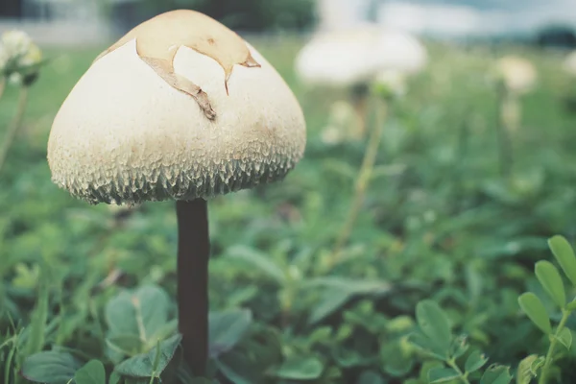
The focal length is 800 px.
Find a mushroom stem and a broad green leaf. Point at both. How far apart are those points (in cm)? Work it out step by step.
Mushroom stem: at (193, 281), depth ≈ 33.9 cm
Broad green leaf: at (150, 360), depth ≈ 31.4 cm
Offset in the image plane ≈ 3.1 cm
Depth offset = 33.9 - 31.4 = 2.5 cm
Distance = sqrt(offset in the image plane^2 + depth offset^2) = sqrt(3.1^2 + 2.5^2) = 4.0 cm
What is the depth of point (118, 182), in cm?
29.1
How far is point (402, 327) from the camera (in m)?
0.390
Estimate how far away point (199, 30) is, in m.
0.313
